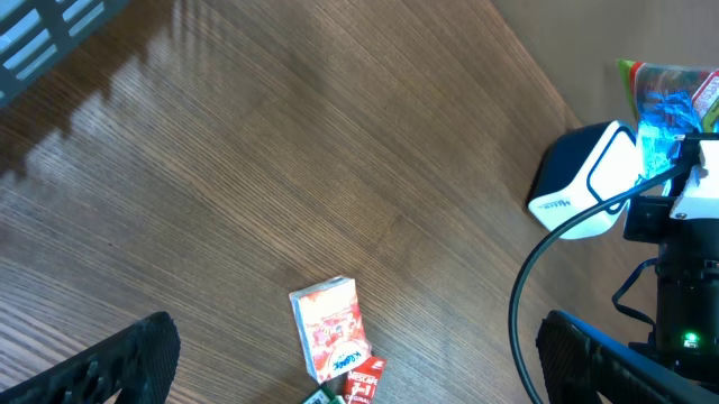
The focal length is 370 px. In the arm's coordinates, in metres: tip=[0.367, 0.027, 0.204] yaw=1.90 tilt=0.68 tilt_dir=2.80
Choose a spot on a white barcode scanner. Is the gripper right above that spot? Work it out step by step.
White barcode scanner: at (590, 168)
Going straight down, the gripper lands at: (234, 258)
Offset right in the picture ≈ 0.351 m
Offset up in the picture ≈ 0.090 m
Picture right, in the arm's axes = (cos(yaw), sin(yaw)) = (cos(1.90), sin(1.90)) = (-0.323, 0.946)
Picture up, in the arm's axes = (-sin(yaw), cos(yaw)) = (-0.946, -0.323)
Move = offset right × picture right + offset up × picture up = 0.351 × (-0.323, 0.946) + 0.090 × (-0.946, -0.323) = (-0.199, 0.303) m
Goal = tip + move = (0.367, 0.027) + (-0.199, 0.303) = (0.168, 0.330) m
Distance to move = √((-0.199)² + 0.303²) = 0.363 m
Lined up (within 0.02 m)? 0.363 ≥ 0.02, so no
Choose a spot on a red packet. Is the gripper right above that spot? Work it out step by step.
Red packet: at (365, 375)
Going straight down, the gripper lands at: (234, 258)
Offset right in the picture ≈ 0.117 m
Offset up in the picture ≈ -0.110 m
Picture right, in the arm's axes = (cos(yaw), sin(yaw)) = (cos(1.90), sin(1.90)) = (-0.323, 0.946)
Picture up, in the arm's axes = (-sin(yaw), cos(yaw)) = (-0.946, -0.323)
Move = offset right × picture right + offset up × picture up = 0.117 × (-0.323, 0.946) + (-0.110) × (-0.946, -0.323) = (0.066, 0.146) m
Goal = tip + move = (0.367, 0.027) + (0.066, 0.146) = (0.433, 0.173) m
Distance to move = √(0.066² + 0.146²) = 0.160 m
Lined up (within 0.02 m)? 0.160 ≥ 0.02, so no
